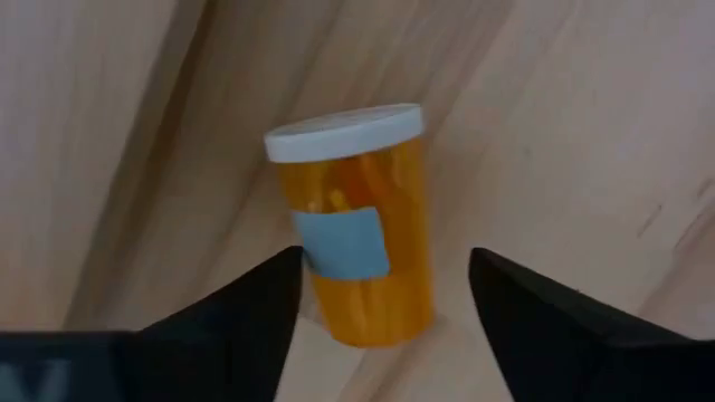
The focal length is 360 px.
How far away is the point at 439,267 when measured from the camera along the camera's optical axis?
14.0 centimetres

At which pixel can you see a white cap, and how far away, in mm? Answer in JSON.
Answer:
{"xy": [346, 135], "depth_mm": 85}

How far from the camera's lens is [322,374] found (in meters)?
0.152

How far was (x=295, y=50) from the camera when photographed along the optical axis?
0.386 feet

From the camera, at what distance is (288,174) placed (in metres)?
0.094

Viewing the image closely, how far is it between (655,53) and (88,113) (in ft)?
0.553

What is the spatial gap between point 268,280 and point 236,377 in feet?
0.075

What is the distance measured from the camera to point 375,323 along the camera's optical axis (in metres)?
0.101

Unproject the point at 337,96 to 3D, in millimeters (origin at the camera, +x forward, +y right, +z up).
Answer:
(122, -7, 36)

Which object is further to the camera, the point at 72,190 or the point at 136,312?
the point at 136,312

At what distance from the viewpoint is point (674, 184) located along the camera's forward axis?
134 millimetres

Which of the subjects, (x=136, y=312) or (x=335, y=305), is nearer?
(x=335, y=305)

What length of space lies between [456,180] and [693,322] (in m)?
0.122

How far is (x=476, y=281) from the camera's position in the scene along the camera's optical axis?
0.103 meters

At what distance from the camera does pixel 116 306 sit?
14.0 cm

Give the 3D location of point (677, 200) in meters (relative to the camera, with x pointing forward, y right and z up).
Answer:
(0.136, 0.121, 0.002)

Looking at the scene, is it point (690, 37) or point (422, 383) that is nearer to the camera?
point (690, 37)

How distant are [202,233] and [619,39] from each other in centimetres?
16.0
